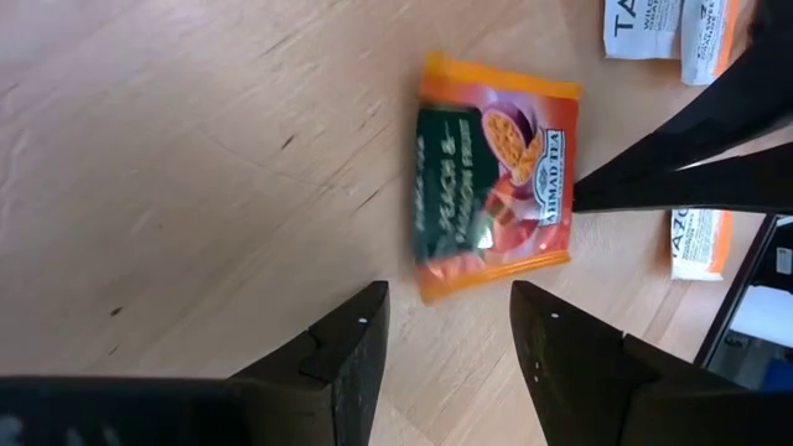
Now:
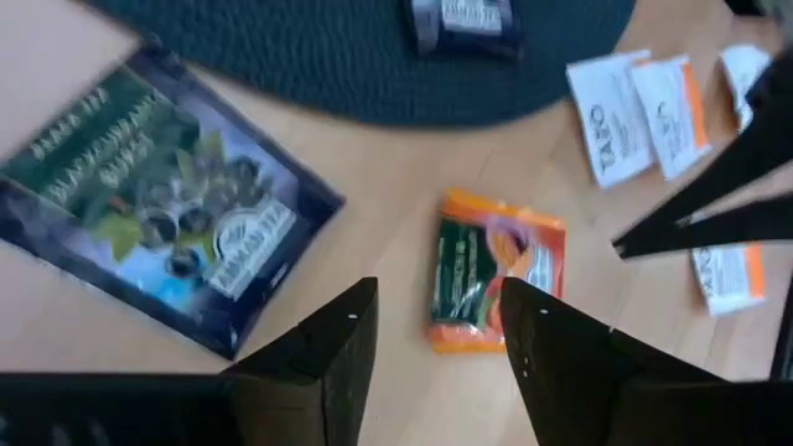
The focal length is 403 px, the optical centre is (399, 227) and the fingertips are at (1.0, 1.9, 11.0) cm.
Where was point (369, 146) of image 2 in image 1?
out of view
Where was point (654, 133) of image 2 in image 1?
[687, 13]
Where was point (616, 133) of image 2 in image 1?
out of view
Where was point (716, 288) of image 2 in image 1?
[683, 247]
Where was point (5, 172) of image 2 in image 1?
out of view
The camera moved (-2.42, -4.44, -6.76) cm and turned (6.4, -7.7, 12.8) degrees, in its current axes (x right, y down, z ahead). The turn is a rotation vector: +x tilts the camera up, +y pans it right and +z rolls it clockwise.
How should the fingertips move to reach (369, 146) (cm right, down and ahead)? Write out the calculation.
Same point in image 1: out of view, so can't triangulate
Estimated depth ≈ 15.3 cm
Right of the camera = (x - centre x) * depth / focal length = (369 - 399) * 15.3 / 403 = -1.1 cm
Down from the camera = (y - centre y) * depth / focal length = (146 - 227) * 15.3 / 403 = -3.1 cm
From the fingertips = (right, down, depth) - fingertips = (-1.1, -3.1, 15.3) - (1.0, 1.9, 11.0) = (-2.1, -5.0, 4.3) cm
If I closed now, would that point be between the fingertips? no
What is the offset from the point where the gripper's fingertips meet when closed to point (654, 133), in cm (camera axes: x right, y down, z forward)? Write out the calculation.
Same point in image 1: (687, 13)
Lens distortion: small
With the camera's turn undone = (687, 13) rotated by (-6.4, 7.7, -12.8) degrees = (701, -16)
Shift in y = -16 - 133 = -149 px
Pixels from centre = -16 - 227 = -243 px
Depth = (focal length * move down - pixels from centre * move ahead) / shift = (403 * (-4.44) - (-243) * (-6.76)) / (-149) = (-1789.32 - 1642.68) / (-149) = -3432 / (-149) = 23.0 cm
Right of the camera ≈ 14.7 cm
Down from the camera ≈ -5.4 cm
From the fingertips = (right, down, depth) - fingertips = (14.7, -5.4, 23.0) - (1.0, 1.9, 11.0) = (13.7, -7.3, 12.0) cm
If I closed now, would that point be between the fingertips? no
